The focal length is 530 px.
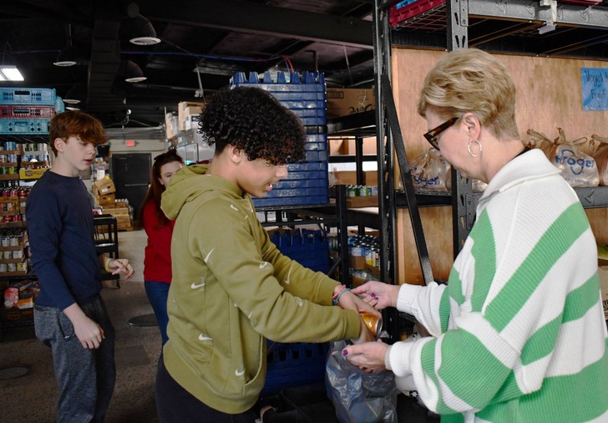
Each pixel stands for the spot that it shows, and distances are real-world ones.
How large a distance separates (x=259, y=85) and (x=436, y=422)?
6.70ft

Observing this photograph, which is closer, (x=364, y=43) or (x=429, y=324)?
(x=429, y=324)

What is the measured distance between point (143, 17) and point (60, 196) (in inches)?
172

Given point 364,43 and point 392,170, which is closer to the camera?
point 392,170

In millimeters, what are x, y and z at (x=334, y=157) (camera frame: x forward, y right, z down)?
(6082, 352, -622)

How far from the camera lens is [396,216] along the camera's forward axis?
2.50m

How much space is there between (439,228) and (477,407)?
1769 mm

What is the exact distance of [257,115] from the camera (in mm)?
1469

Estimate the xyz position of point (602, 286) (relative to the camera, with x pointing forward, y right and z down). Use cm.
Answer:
(250, 142, 36)

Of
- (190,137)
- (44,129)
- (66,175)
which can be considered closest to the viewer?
(66,175)

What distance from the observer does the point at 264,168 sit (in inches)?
60.7

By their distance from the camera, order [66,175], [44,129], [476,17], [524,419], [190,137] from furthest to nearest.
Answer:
[44,129] > [190,137] > [66,175] > [476,17] > [524,419]

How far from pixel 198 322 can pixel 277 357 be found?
1940mm

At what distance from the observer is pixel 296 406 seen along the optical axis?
267cm

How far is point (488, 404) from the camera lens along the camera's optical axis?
117cm

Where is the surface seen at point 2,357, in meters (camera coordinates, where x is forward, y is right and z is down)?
(5.12, -2.92, 1.42)

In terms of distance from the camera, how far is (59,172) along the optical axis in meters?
2.72

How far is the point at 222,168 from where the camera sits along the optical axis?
153cm

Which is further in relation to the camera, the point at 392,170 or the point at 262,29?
the point at 262,29

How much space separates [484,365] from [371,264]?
2.07m

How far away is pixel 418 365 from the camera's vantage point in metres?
1.17

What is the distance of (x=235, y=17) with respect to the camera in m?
6.36

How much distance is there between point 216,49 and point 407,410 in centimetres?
823
